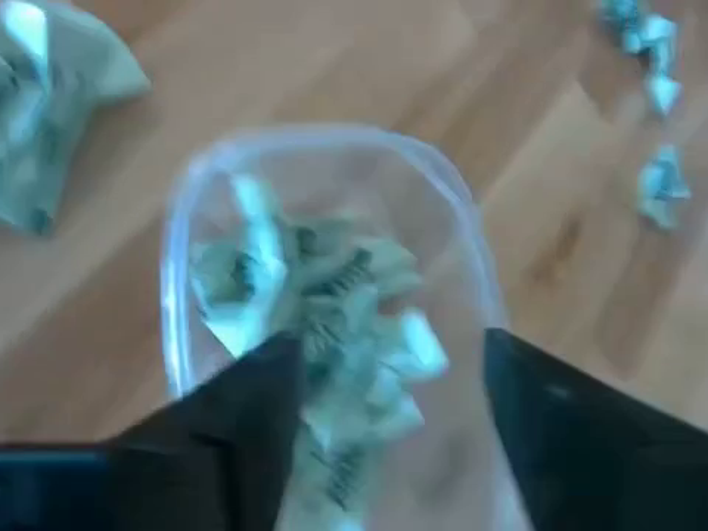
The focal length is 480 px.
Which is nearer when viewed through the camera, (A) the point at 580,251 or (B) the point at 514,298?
(B) the point at 514,298

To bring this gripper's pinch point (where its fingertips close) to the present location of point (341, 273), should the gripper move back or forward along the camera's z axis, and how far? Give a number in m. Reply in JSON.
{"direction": "forward", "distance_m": 0.064}

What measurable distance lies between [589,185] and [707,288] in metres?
0.127

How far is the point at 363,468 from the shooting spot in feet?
0.580

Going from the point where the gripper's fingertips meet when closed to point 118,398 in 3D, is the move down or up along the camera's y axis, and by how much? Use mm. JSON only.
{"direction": "down", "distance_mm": 22}

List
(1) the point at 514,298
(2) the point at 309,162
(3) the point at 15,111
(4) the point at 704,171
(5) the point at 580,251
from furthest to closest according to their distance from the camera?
(4) the point at 704,171
(5) the point at 580,251
(1) the point at 514,298
(2) the point at 309,162
(3) the point at 15,111

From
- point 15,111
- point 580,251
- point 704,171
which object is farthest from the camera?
point 704,171

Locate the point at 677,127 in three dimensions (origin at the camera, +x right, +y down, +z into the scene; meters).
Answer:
(0.212, -0.090, 0.308)

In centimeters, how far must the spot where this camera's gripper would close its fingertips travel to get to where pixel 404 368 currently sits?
5.9

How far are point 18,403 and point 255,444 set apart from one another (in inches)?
4.22

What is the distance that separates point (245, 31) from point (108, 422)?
145 mm

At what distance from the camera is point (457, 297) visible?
0.214 meters

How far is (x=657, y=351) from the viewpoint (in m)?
0.279

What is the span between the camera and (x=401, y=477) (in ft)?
0.634

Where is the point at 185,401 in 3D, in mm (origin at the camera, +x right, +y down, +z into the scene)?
(-25, 20, 71)

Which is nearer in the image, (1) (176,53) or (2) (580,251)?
(1) (176,53)

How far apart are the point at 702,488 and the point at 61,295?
0.159 m

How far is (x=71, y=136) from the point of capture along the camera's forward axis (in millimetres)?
142

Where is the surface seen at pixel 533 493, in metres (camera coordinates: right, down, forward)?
(0.032, 0.041, 0.084)

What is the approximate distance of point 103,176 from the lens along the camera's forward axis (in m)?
0.153

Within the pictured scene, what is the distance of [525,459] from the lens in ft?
0.285

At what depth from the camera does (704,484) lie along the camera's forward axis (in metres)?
0.048

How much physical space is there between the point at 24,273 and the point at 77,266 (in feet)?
0.046

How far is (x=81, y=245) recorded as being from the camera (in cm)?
14.9

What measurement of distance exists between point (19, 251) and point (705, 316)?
1.210 feet

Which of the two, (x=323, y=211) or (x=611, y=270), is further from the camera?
(x=611, y=270)

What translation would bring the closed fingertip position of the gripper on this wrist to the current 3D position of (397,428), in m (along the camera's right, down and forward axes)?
(0.005, 0.039, 0.062)
